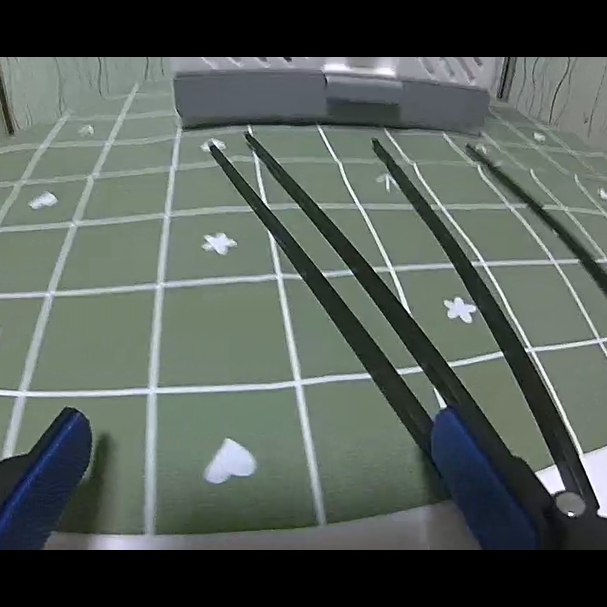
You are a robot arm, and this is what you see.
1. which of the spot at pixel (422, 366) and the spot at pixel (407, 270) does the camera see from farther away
spot at pixel (407, 270)
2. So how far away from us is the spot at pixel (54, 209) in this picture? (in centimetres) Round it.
20
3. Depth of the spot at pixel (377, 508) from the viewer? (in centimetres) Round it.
12
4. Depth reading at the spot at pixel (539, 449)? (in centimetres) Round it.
13
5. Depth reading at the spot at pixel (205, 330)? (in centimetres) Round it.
16
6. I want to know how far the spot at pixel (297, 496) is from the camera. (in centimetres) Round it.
12
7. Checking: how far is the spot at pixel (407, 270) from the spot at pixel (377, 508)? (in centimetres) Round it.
11
